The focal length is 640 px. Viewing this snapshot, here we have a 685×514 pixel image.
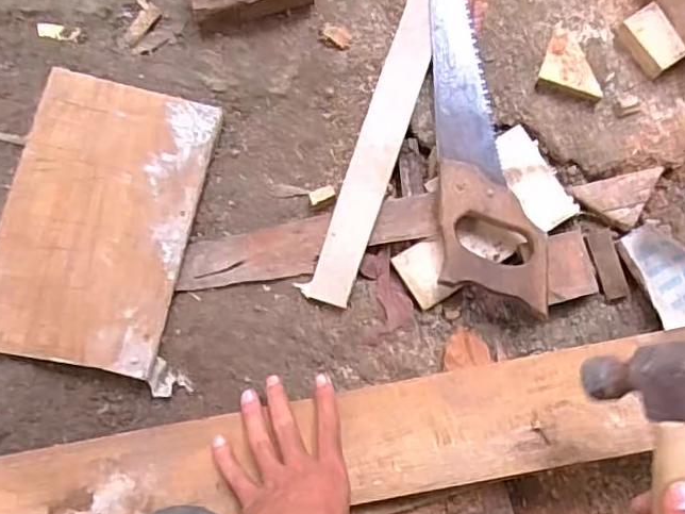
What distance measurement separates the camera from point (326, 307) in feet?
1.914

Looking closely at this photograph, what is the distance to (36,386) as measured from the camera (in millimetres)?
585

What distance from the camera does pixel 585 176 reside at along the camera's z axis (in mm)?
612

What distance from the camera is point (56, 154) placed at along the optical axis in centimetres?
59.8

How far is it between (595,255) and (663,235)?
0.065 meters

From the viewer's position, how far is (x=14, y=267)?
1.906 ft

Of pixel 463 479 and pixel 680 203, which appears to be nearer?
pixel 463 479

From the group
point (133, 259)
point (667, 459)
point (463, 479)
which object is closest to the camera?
point (667, 459)

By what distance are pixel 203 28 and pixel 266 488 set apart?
43.1cm

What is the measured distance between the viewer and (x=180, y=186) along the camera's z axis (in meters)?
0.598

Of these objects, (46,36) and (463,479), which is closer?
(463,479)

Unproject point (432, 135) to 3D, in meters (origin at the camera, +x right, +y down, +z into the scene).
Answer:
(0.086, -0.116, 0.609)

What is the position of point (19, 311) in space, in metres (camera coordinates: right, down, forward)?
(-0.291, 0.049, 0.574)

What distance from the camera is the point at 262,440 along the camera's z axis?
502mm

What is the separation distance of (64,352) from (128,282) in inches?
3.30

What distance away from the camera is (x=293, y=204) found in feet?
1.977

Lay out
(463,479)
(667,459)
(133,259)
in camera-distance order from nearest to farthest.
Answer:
1. (667,459)
2. (463,479)
3. (133,259)

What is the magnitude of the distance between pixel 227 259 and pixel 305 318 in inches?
3.69

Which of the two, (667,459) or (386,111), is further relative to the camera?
(386,111)

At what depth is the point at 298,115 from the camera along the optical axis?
0.623 meters

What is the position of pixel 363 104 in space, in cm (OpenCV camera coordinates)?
(2.0, -14.9, 62.4)

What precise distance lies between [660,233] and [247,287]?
39.0cm

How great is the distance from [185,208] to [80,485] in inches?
10.02
